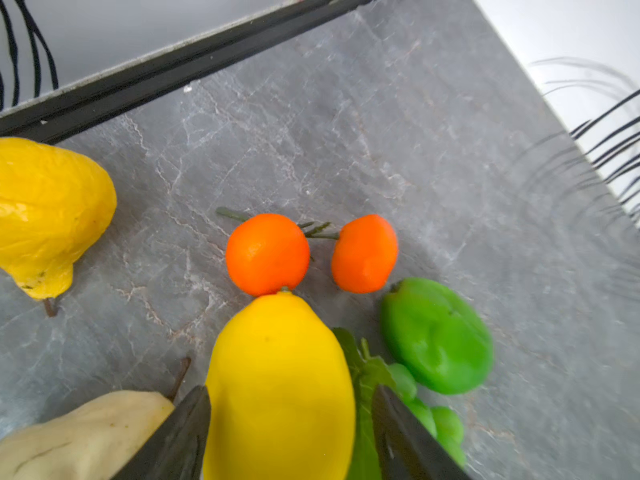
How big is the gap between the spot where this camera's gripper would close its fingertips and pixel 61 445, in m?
0.075

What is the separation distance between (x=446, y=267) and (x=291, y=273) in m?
0.137

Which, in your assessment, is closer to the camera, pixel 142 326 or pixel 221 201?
pixel 142 326

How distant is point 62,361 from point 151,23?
0.215 meters

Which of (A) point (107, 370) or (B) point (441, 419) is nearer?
(A) point (107, 370)

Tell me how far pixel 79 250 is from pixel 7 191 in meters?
0.031

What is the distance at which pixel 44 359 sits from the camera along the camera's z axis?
110 mm

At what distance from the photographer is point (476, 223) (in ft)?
0.777

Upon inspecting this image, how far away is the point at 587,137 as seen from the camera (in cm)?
35.2

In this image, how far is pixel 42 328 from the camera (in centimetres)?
11.2

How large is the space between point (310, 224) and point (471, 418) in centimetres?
16.5

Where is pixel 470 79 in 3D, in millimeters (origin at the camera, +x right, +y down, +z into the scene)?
(143, -145, 279)

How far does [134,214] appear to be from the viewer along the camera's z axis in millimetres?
138

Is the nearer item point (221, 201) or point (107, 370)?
point (107, 370)

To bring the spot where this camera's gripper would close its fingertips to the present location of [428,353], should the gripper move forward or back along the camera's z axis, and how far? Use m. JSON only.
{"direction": "forward", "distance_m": 0.051}

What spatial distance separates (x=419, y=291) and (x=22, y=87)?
280 millimetres

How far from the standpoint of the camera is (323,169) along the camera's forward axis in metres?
0.192

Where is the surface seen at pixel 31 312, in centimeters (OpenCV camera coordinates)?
(-13.6, 3.2, 11.2)

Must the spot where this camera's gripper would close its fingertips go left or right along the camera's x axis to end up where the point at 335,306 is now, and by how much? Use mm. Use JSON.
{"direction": "right", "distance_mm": 20}

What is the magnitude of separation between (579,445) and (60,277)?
358 millimetres

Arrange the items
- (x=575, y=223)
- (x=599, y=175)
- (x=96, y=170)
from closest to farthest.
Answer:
1. (x=96, y=170)
2. (x=575, y=223)
3. (x=599, y=175)

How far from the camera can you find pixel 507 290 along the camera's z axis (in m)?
0.233

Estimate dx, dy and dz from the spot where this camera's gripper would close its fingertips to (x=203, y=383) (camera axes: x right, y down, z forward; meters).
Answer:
(-0.051, 0.018, 0.041)

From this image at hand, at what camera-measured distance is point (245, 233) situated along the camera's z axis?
0.125 m

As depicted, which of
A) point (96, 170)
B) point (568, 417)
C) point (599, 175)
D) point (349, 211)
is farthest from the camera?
point (599, 175)

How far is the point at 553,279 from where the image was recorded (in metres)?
0.257

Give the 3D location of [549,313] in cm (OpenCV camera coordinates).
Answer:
(19.0, 5.7, 24.5)
